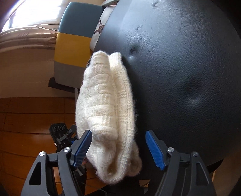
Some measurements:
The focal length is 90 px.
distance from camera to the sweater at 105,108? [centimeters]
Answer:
Around 13.4 centimeters.
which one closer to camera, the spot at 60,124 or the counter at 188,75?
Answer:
The counter at 188,75, it seems.
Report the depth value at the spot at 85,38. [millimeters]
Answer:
The camera is 725 millimeters from the spot at 85,38.
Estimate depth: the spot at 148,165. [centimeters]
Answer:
Roughly 13.5 centimeters from the viewpoint.
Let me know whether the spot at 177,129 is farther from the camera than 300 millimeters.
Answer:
No
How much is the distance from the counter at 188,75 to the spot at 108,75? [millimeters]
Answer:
approx 122 millimeters
